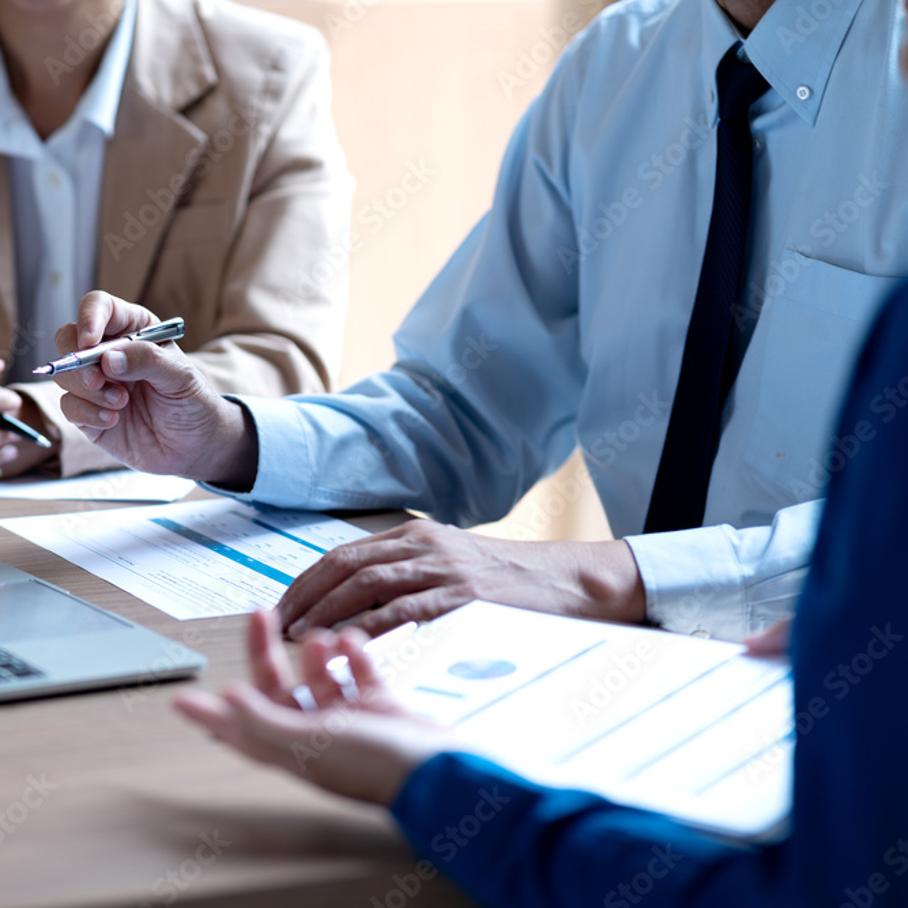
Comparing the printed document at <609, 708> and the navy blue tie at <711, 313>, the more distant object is the navy blue tie.
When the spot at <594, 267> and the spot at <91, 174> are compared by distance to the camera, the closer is the spot at <594, 267>.
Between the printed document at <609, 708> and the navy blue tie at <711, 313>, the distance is 0.48 m.
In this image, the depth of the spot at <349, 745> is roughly 1.01 m.
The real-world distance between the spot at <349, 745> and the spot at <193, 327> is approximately 0.94 m.
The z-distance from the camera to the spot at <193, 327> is 1.90 m.
